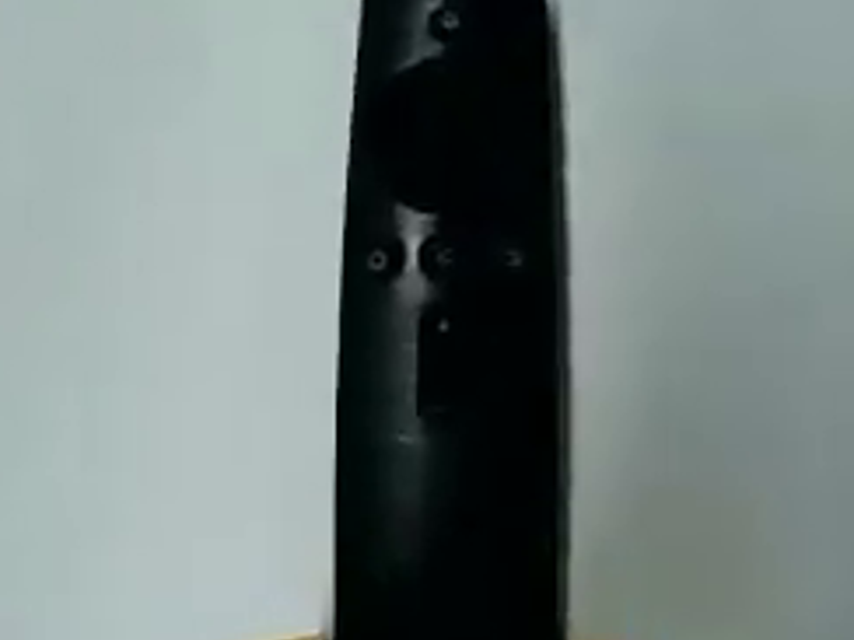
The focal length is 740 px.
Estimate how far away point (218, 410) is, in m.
0.137
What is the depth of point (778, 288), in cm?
13.7
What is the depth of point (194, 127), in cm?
15.1
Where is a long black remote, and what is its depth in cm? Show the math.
Pixel: (453, 281)
Edges: (341, 349), (561, 349)
Span in the image = 561 − 341 = 220 px
Physical span ≈ 3.6 cm
Depth = focal length × physical span ÷ span in the image = 740 × 3.6 ÷ 220 = 12.1 cm
